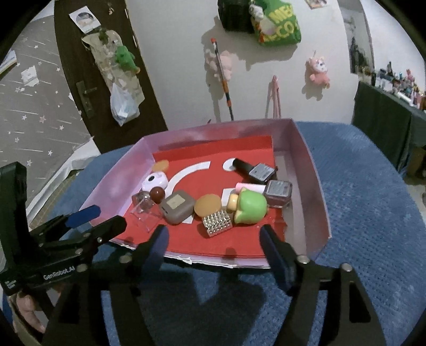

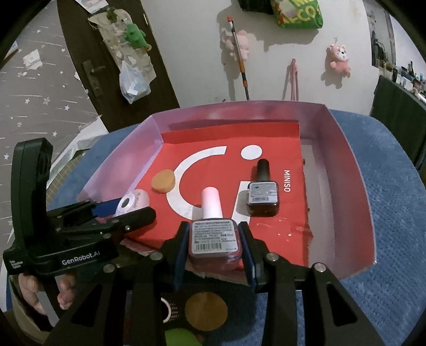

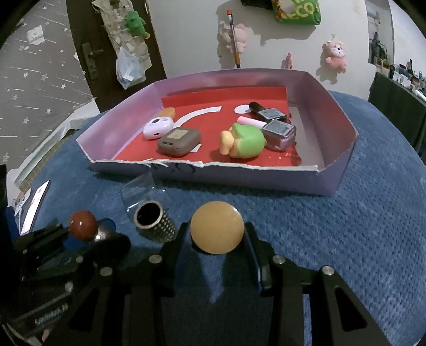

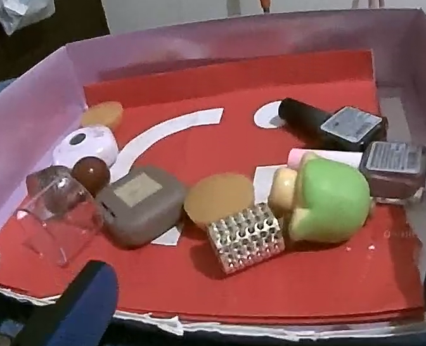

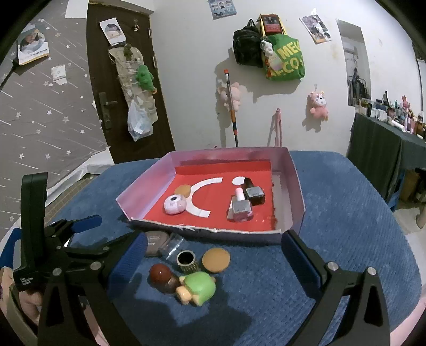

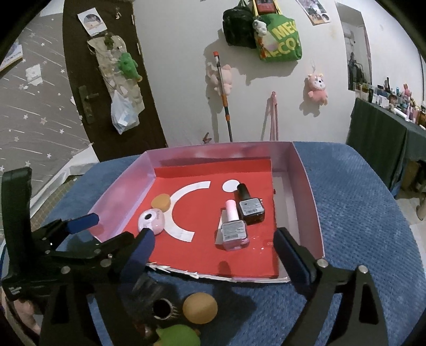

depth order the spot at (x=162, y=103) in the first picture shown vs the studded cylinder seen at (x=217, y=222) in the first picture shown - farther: The spot at (x=162, y=103) in the first picture shown.
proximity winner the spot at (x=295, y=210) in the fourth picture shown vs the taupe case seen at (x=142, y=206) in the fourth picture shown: The spot at (x=295, y=210) in the fourth picture shown.
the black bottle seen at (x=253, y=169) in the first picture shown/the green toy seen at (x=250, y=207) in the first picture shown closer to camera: The green toy.
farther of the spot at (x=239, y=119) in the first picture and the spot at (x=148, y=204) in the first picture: The spot at (x=239, y=119) in the first picture.
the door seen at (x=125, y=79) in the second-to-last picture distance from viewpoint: 35.2 in.
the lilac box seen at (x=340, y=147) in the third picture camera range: 4.4 in.
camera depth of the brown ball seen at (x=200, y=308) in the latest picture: 5.3 in.
